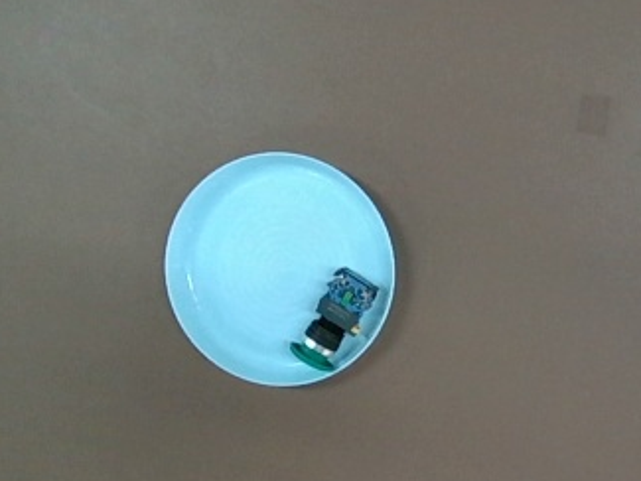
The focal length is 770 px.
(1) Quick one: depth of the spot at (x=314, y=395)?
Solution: 62.9 cm
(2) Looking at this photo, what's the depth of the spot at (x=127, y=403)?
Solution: 66.7 cm
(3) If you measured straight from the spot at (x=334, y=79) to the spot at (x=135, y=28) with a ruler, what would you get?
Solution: 16.7 cm
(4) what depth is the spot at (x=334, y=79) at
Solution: 61.9 cm
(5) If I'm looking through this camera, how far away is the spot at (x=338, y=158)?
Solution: 62.0 cm
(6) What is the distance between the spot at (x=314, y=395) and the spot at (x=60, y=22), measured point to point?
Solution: 36.4 cm
